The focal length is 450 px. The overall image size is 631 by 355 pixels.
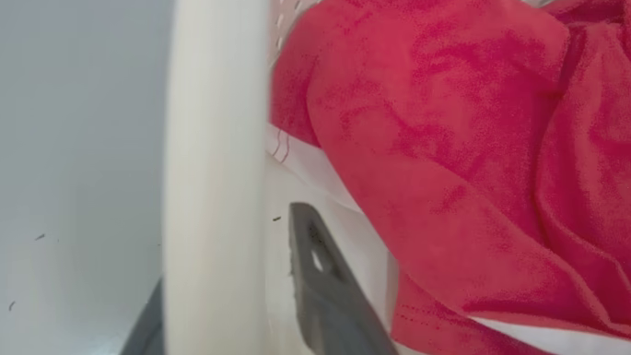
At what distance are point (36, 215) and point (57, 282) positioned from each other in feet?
0.11

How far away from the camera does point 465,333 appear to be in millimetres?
192

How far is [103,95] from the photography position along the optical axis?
21.0 cm

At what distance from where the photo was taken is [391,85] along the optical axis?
0.675 ft

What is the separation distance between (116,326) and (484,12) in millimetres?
216

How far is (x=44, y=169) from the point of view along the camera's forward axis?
19.9cm

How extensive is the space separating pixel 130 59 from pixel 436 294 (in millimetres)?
176

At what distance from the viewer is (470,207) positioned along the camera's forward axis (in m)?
0.19

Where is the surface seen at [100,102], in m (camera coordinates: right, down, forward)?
(-0.103, -0.036, 0.209)

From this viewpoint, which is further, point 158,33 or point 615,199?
point 158,33

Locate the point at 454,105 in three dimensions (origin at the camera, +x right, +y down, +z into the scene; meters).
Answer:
(0.060, -0.031, 0.205)

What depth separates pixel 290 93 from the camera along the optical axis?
0.21 m

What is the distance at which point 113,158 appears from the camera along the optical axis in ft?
0.68

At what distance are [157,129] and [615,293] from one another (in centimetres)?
20.0

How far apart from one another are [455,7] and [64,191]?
0.20 meters

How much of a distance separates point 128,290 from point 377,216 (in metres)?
0.12

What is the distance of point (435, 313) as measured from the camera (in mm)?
195

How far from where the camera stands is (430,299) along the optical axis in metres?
0.20

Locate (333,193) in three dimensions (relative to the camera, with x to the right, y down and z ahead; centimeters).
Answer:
(0.7, 0.7, 20.9)
